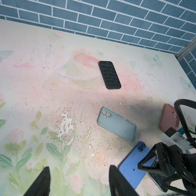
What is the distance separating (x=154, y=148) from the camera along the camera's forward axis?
0.937ft

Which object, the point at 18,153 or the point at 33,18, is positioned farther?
the point at 33,18

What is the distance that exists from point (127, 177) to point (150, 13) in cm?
70.8

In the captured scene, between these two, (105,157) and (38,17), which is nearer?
(105,157)

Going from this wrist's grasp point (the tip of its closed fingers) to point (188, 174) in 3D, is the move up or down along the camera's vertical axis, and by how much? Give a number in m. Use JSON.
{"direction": "down", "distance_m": 0.078}

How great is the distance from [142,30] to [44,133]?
2.381 feet

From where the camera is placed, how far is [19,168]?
0.810 ft

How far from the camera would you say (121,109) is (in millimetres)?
473

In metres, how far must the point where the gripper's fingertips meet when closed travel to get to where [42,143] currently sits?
0.266

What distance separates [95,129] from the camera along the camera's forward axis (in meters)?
0.385

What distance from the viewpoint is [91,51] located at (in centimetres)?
59.1

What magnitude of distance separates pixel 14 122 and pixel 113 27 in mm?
637

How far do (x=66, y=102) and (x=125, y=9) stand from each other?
0.518 metres

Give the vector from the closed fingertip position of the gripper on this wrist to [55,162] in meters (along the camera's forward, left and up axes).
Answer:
(0.199, 0.104, -0.115)

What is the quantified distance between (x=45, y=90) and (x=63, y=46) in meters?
0.252

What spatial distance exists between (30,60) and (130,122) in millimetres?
470

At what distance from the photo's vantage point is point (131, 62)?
66.9 centimetres

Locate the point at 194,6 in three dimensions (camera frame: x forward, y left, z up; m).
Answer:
(0.673, -0.458, 0.417)

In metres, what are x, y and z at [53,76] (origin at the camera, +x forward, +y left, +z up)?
(0.429, 0.186, 0.081)

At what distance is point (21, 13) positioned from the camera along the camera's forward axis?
48.4 centimetres

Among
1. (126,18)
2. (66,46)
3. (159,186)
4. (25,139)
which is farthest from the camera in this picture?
(126,18)

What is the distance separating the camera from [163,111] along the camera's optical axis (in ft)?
1.823

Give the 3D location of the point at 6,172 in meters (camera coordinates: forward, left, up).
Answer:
(0.232, 0.233, -0.177)

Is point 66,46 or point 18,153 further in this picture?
point 66,46

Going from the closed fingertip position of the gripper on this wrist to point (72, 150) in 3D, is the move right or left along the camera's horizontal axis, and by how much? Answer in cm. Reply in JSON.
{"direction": "left", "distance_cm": 6.2}

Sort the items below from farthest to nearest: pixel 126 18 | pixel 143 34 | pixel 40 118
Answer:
1. pixel 143 34
2. pixel 126 18
3. pixel 40 118

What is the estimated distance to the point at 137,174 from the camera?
1.171ft
